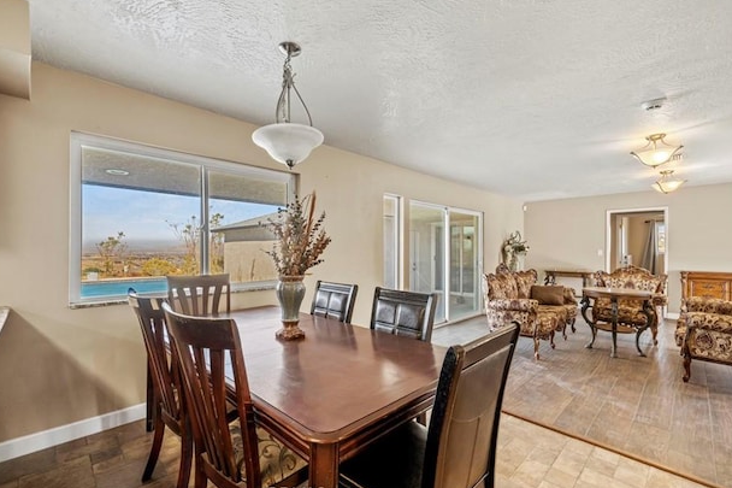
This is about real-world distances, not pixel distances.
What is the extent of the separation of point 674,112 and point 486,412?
10.3 ft

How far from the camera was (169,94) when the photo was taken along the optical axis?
2563 millimetres

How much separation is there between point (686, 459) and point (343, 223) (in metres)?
3.30

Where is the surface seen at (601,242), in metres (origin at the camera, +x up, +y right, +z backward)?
(0.02, 4.79, -7.02)

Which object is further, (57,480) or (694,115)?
(694,115)

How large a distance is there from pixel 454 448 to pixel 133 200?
2736 millimetres

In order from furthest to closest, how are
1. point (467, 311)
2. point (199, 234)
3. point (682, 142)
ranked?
point (467, 311), point (682, 142), point (199, 234)

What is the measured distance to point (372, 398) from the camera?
1183 millimetres

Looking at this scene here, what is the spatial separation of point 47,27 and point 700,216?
8.73 m

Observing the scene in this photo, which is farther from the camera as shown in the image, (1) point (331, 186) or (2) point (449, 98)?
(1) point (331, 186)

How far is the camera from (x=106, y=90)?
2.37 m

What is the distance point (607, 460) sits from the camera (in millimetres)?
2077

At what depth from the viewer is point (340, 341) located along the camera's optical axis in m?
1.88

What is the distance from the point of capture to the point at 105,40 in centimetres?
191

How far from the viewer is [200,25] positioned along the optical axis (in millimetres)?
1773

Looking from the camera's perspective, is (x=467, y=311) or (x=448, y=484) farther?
(x=467, y=311)

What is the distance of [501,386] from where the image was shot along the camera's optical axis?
49.3 inches

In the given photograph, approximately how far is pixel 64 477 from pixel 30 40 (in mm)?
2396

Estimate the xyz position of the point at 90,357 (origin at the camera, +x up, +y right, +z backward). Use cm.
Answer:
(-78, -190, -230)

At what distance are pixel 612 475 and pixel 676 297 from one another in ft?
19.8

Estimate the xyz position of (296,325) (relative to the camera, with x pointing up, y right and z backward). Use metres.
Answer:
(-0.48, -0.41, -2.00)

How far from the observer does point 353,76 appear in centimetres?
228

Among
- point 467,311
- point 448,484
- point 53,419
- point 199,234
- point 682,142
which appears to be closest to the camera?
point 448,484
